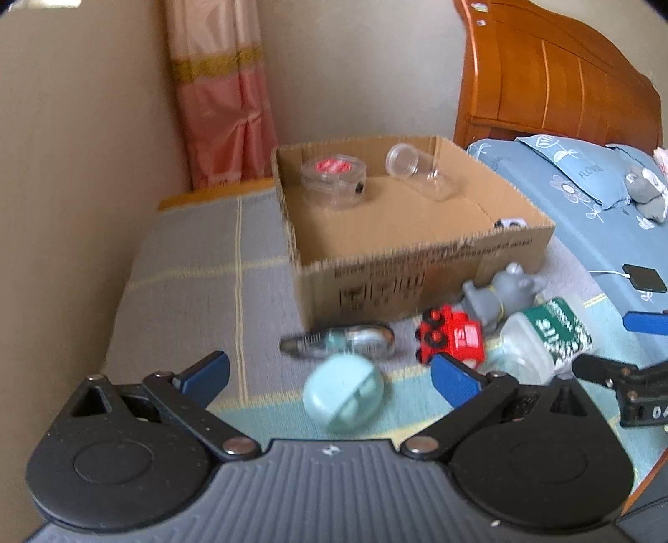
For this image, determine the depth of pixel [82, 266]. About 0.279 meters from the camera.
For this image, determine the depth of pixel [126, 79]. About 0.357 meters from the camera.
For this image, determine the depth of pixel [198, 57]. About 0.500 meters from the camera.
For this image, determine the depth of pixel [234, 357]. About 0.237 meters from the camera.
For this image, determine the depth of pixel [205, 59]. About 0.508 meters from the camera.
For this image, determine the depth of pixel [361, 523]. About 0.039 meters from the camera.
